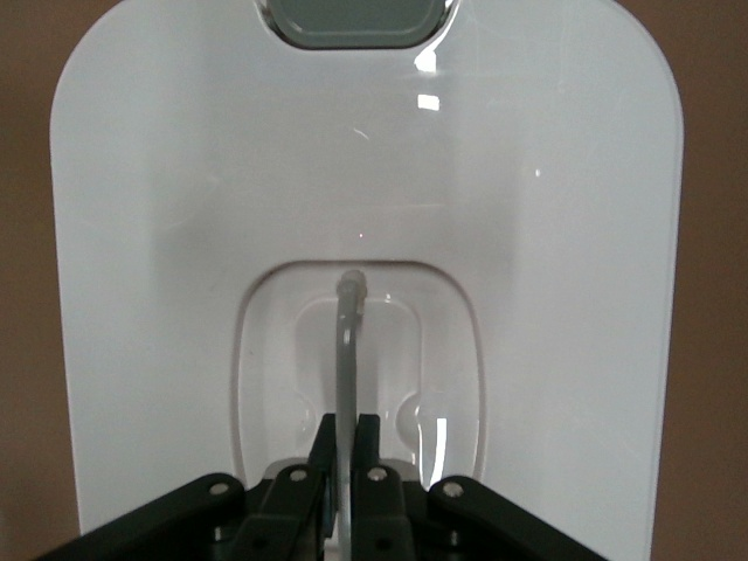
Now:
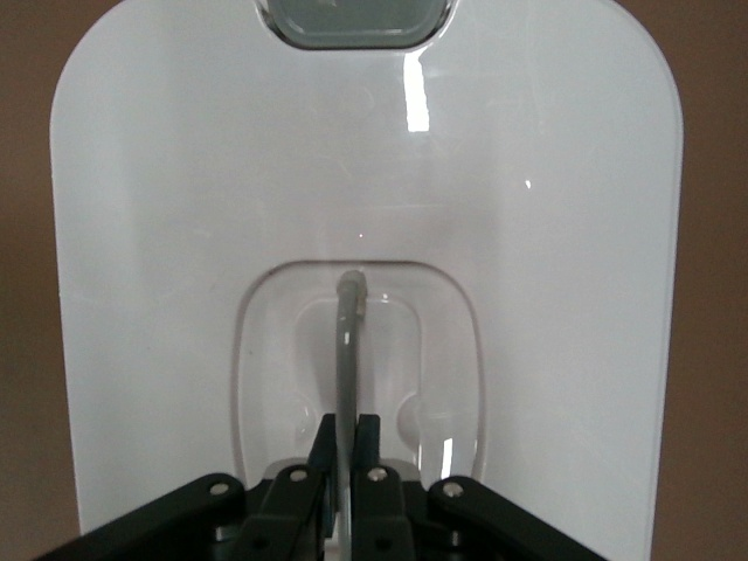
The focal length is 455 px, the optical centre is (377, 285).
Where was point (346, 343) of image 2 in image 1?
moved
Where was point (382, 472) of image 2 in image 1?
on the gripper
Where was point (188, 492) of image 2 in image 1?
on the gripper
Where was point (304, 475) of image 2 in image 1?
on the gripper
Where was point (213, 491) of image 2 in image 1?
on the gripper
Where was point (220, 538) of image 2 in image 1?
on the gripper
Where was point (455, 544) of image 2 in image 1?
on the gripper
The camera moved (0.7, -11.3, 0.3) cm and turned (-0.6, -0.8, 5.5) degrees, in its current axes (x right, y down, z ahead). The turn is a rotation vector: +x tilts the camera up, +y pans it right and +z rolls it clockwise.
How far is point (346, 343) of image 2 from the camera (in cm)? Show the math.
Same point in image 1: it moved, so can't triangulate
Estimated depth ≈ 13.6 cm
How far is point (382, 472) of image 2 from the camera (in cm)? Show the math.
Same point in image 1: it moves with the camera, so can't triangulate
Estimated depth ≈ 11.9 cm
